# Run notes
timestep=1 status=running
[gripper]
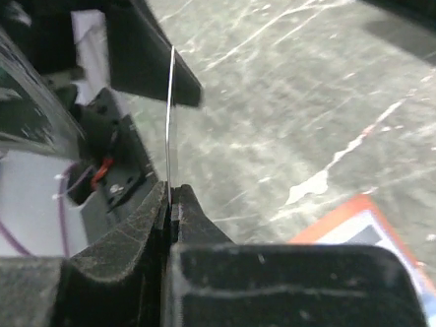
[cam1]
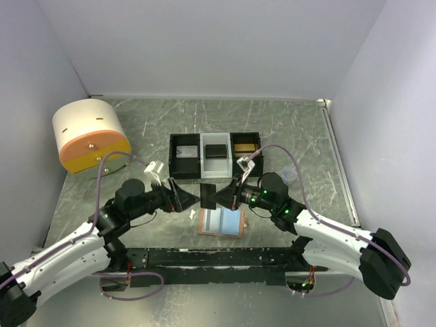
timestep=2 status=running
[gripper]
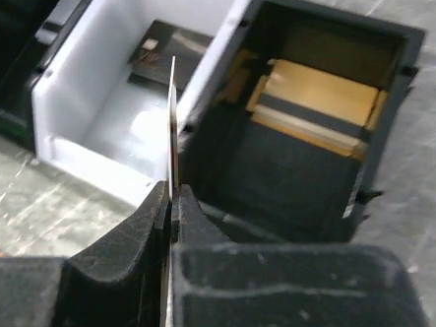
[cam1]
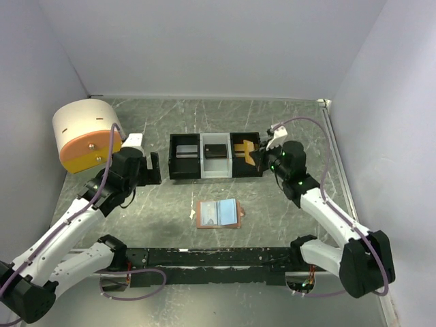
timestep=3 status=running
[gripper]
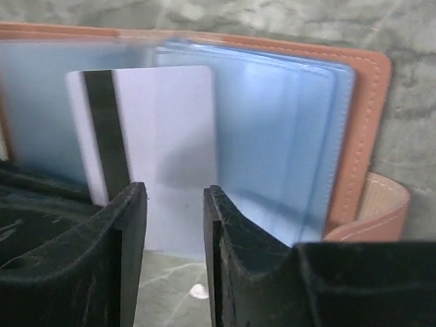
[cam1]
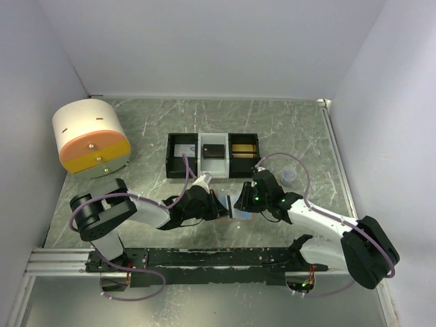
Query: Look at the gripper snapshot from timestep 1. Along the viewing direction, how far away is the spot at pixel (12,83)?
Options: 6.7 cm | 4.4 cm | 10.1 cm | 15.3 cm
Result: 15.3 cm
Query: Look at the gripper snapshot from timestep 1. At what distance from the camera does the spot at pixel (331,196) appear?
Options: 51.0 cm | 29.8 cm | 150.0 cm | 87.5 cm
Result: 29.8 cm
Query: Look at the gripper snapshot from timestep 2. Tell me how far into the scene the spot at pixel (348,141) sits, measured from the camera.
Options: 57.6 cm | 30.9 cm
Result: 30.9 cm
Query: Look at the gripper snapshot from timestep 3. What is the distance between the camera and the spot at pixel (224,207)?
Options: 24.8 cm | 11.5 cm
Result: 11.5 cm
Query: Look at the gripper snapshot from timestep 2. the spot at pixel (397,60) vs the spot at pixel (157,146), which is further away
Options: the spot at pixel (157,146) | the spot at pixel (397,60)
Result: the spot at pixel (157,146)
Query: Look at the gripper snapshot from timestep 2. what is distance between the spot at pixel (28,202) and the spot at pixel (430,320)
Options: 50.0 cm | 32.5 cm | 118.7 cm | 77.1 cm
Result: 32.5 cm
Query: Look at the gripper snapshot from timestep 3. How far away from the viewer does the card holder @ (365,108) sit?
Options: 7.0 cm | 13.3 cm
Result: 13.3 cm
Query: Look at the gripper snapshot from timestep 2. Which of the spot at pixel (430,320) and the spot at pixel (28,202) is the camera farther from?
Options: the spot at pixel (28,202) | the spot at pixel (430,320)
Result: the spot at pixel (28,202)
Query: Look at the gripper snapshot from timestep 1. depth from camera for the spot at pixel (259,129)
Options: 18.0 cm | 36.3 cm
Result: 36.3 cm
